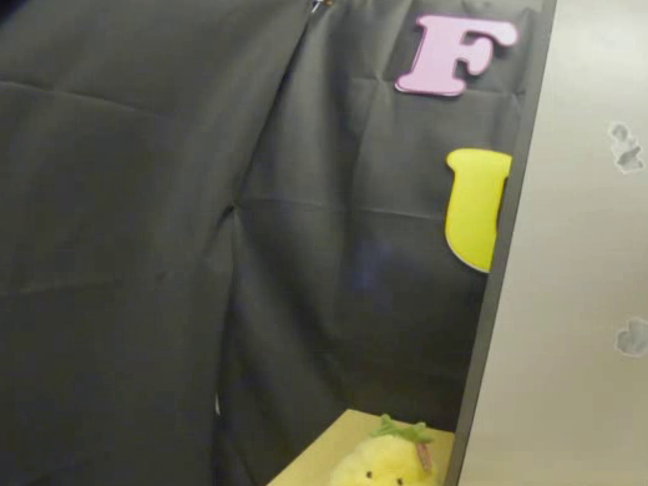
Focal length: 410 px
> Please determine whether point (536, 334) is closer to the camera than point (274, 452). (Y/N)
Y
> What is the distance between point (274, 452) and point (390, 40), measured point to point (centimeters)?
141.7 cm
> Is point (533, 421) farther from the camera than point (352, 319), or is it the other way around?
point (352, 319)
